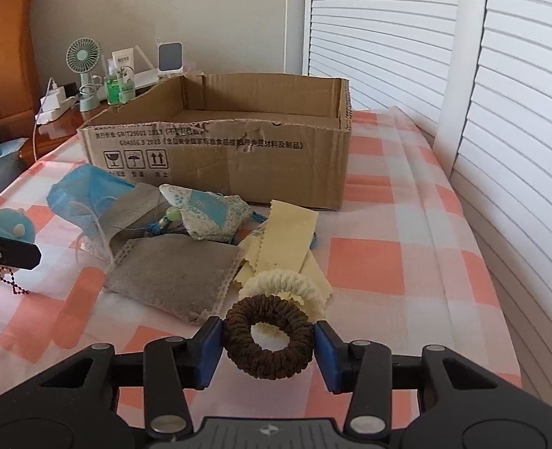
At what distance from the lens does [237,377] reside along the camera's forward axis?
6.61 inches

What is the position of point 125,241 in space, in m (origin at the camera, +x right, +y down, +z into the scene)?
(-0.114, 0.012, 0.239)

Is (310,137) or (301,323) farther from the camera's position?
(310,137)

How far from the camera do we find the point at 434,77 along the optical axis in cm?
46.4

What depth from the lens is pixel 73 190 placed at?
21.1 centimetres

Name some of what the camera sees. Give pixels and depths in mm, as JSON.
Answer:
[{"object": "checked cloth", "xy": [371, 264], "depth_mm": 241}, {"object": "brown scrunchie", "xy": [267, 336], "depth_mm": 145}]

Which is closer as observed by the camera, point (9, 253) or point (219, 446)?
point (219, 446)

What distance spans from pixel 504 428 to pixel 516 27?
1.301ft

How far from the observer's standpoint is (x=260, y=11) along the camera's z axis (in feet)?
3.10

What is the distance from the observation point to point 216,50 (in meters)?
1.00

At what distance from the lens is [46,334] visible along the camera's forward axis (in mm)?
183

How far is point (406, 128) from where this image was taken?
1.599 feet

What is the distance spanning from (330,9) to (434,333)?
35.10 inches

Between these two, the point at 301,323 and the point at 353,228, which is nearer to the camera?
the point at 301,323

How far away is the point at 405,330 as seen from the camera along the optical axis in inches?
7.56

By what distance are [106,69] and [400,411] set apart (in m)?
1.12

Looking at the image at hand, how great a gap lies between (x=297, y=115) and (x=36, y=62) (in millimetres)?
862

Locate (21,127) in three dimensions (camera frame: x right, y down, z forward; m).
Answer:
(-0.724, -0.295, 0.737)
